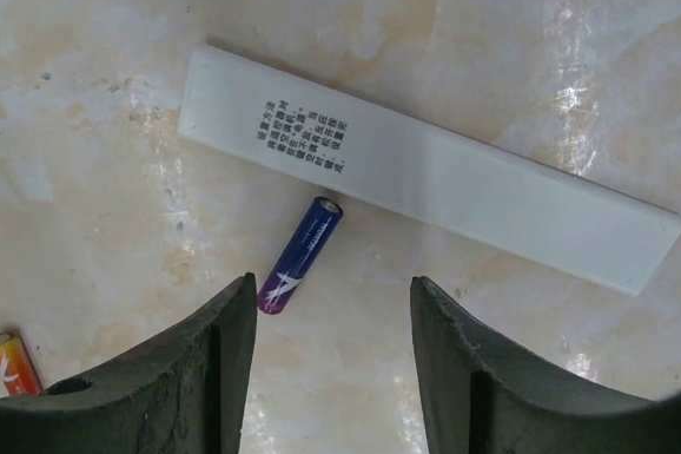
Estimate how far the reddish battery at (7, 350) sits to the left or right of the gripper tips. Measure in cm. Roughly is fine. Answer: 13cm left
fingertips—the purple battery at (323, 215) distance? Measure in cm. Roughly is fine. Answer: 2cm
